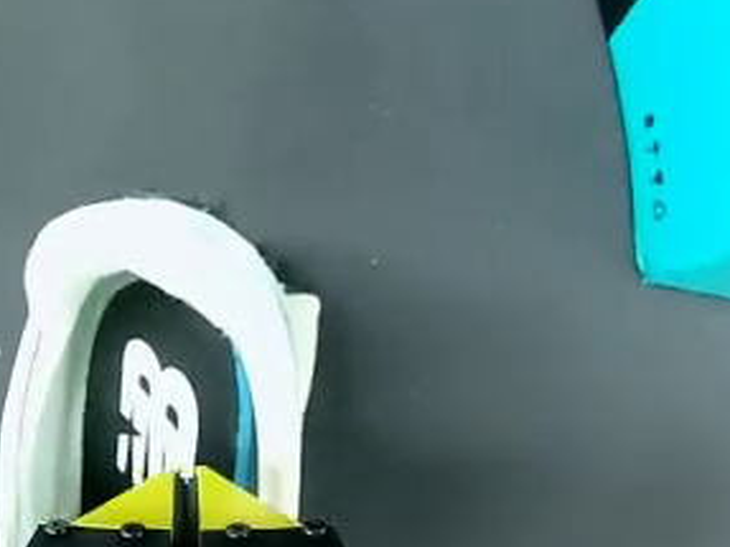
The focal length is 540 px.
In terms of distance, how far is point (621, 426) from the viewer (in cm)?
23.2

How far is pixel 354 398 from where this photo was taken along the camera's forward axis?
211mm

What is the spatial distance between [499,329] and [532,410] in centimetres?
3.9

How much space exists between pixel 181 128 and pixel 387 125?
0.292 ft

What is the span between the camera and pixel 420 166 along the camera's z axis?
0.230m

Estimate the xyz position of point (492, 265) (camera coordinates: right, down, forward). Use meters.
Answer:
(0.056, -0.003, 0.229)

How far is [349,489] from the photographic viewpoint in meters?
0.205

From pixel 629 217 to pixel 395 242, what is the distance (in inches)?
4.98

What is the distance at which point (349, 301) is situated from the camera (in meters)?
0.216

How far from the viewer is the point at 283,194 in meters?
0.217

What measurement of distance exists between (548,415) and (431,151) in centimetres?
12.5

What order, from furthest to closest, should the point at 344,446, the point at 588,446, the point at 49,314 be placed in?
the point at 588,446
the point at 344,446
the point at 49,314

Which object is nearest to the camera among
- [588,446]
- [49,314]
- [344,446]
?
[49,314]

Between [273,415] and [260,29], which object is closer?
[273,415]

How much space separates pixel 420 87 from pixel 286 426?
170 mm

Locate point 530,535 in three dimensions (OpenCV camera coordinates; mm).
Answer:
(83, 113, 217)

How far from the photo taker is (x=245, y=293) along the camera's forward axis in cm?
11.6

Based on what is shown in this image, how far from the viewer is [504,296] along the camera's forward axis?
0.228 meters

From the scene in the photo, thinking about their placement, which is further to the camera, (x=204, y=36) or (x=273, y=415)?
(x=204, y=36)

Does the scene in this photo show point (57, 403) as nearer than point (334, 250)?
Yes

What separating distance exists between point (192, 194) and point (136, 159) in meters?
0.030

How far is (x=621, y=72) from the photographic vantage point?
0.824 ft

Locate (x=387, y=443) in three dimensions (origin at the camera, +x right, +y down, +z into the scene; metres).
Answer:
(0.012, 0.067, 0.211)
